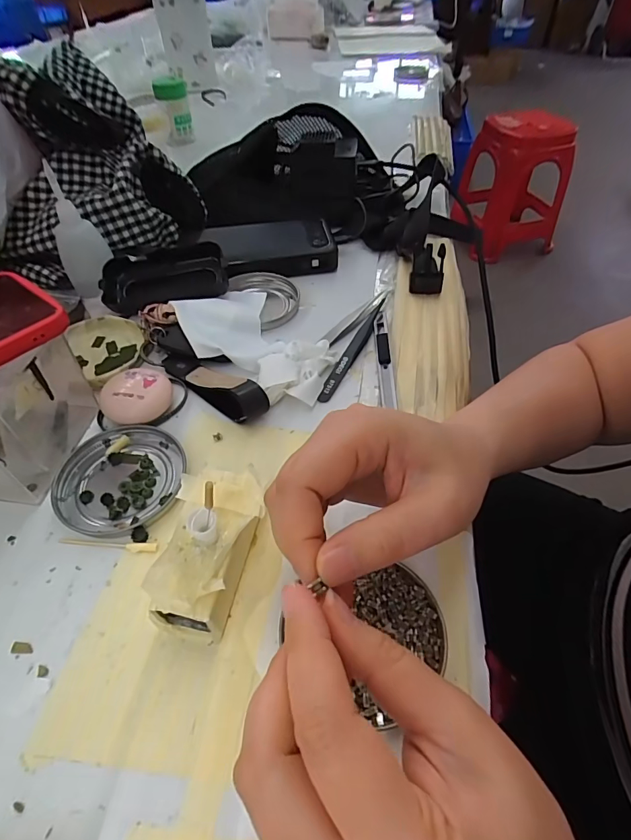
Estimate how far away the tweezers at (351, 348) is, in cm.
35.4
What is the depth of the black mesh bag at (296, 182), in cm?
50.4
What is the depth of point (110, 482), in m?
0.272
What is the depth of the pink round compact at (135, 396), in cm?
31.1
